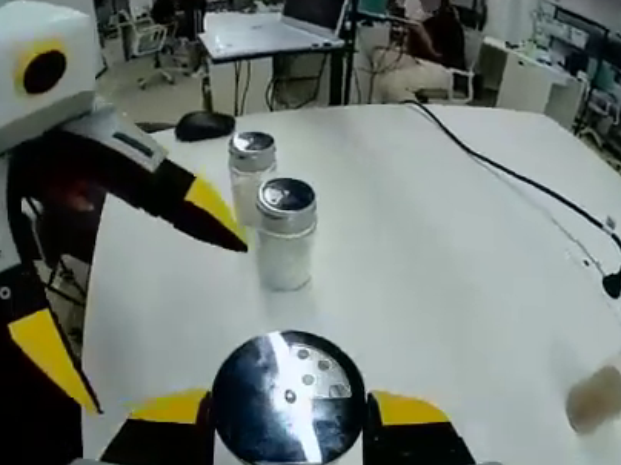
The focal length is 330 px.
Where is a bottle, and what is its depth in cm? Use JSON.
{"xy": [252, 149], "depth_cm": 28.5}
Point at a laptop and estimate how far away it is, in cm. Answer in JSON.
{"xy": [308, 26], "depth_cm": 62.1}
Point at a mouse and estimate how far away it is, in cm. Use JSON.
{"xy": [197, 126], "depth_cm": 48.0}
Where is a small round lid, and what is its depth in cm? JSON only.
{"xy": [289, 396], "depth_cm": 10.3}
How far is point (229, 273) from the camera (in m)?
0.30
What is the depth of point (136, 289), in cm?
28.3
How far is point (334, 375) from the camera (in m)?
0.11
